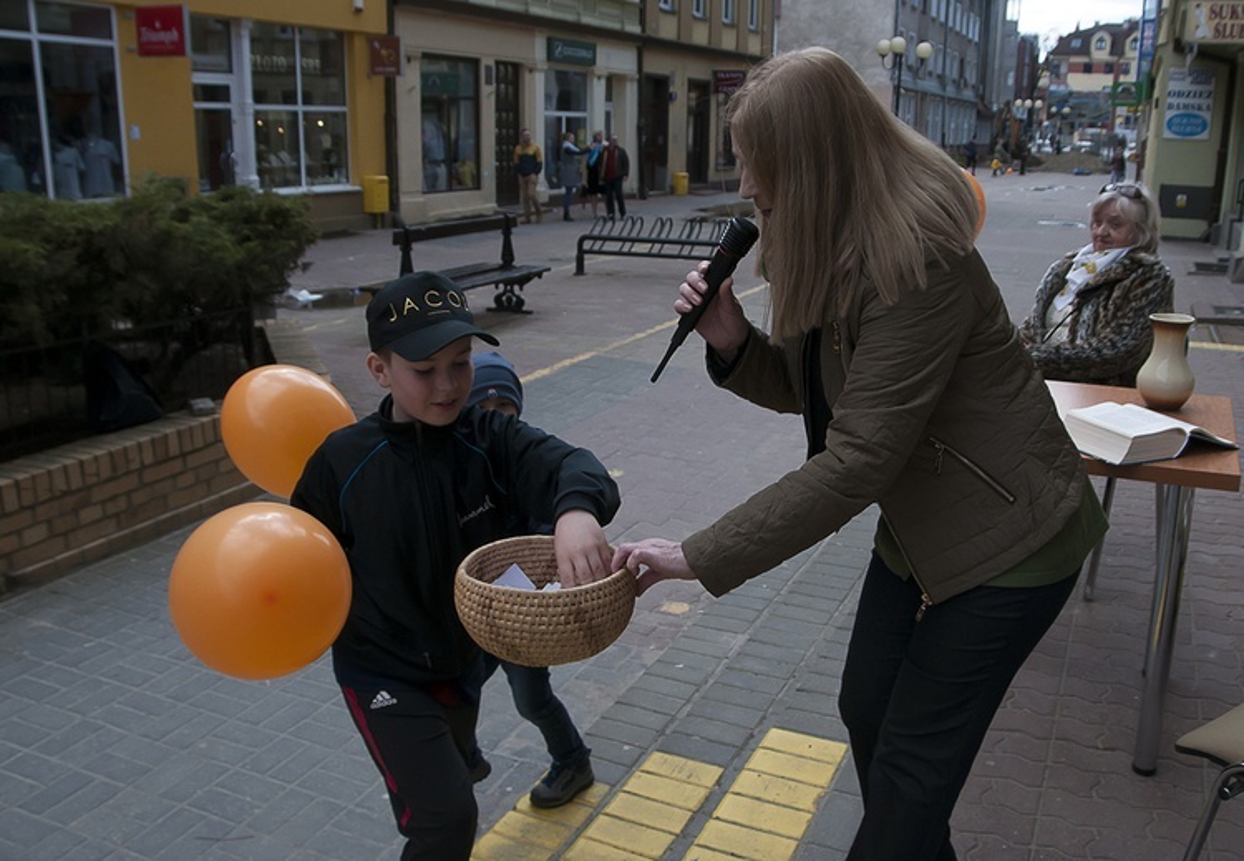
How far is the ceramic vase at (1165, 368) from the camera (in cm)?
379.1
